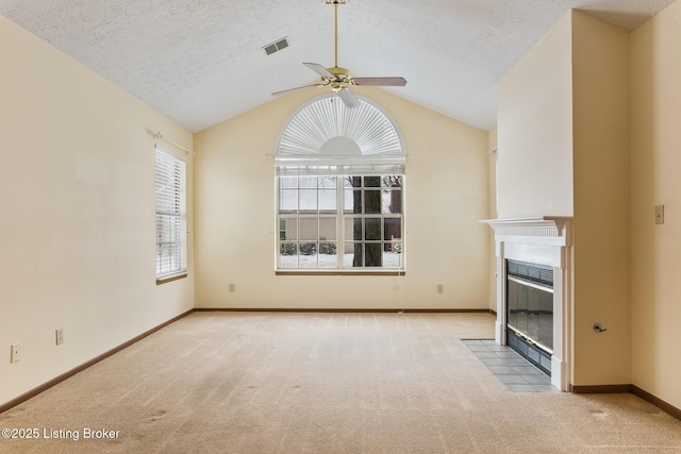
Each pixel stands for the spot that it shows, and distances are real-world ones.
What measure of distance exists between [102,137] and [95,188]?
0.52 m

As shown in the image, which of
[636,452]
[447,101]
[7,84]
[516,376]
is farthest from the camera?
[447,101]

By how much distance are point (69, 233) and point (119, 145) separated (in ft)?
4.04

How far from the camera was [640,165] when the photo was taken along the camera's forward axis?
318 centimetres

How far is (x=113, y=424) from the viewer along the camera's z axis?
275cm

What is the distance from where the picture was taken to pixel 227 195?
21.8 feet

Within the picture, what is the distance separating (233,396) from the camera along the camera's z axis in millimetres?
3223

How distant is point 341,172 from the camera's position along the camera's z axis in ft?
22.1

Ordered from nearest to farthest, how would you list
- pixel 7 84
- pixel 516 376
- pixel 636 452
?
pixel 636 452 < pixel 7 84 < pixel 516 376

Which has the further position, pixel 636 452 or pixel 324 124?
pixel 324 124

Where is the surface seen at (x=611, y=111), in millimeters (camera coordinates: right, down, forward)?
(1981, -848, 3273)

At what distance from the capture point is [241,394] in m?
3.24

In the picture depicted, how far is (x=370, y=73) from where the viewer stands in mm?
5988

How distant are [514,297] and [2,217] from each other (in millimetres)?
4348

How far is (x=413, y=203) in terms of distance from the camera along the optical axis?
21.4 feet

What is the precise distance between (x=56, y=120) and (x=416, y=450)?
3.54m

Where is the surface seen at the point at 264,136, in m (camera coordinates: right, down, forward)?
(-1.13, -1.34, 6.64)

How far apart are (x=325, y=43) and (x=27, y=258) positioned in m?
3.76

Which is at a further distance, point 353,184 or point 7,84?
point 353,184

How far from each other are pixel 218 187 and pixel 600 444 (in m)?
5.59

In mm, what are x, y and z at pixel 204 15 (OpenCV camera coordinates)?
(-1168, -1823, 3854)

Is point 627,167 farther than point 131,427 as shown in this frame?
Yes

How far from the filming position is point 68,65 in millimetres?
3705
